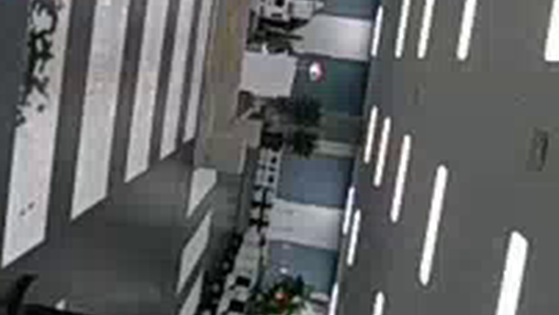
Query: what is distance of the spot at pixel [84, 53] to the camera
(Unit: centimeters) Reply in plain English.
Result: From the viewpoint of this photo, the spot at pixel [84, 53] is 298.8 centimeters away.
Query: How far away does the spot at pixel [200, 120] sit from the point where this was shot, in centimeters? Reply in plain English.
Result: In camera coordinates, the spot at pixel [200, 120] has a depth of 675.0 centimeters.
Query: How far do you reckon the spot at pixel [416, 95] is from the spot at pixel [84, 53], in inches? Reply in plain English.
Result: The direct distance between the spot at pixel [416, 95] and the spot at pixel [84, 53] works out to 247.8 inches.
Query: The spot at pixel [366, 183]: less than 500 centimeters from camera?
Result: no
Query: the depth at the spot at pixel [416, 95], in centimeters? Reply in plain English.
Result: In this image, the depth of the spot at pixel [416, 95] is roughly 856.5 centimeters.
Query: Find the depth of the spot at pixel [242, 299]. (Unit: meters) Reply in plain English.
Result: The camera is separated from the spot at pixel [242, 299] by 10.244 meters.
